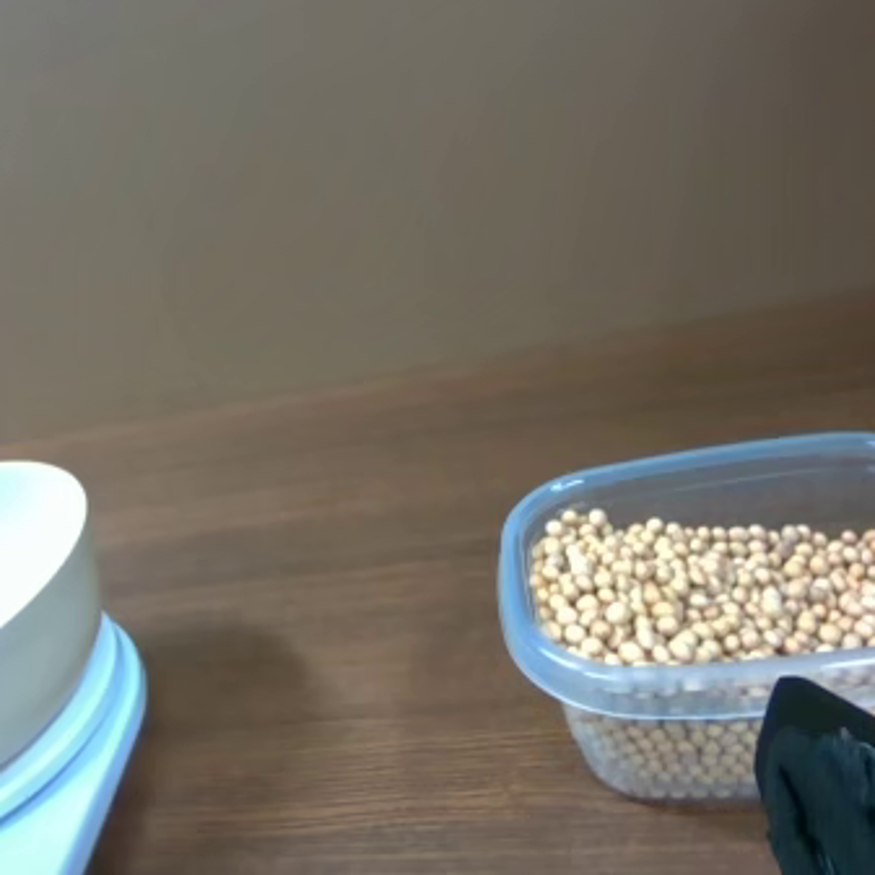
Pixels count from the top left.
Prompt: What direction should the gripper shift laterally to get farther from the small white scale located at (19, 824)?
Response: right

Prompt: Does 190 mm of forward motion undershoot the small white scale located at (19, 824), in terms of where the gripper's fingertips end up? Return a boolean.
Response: false

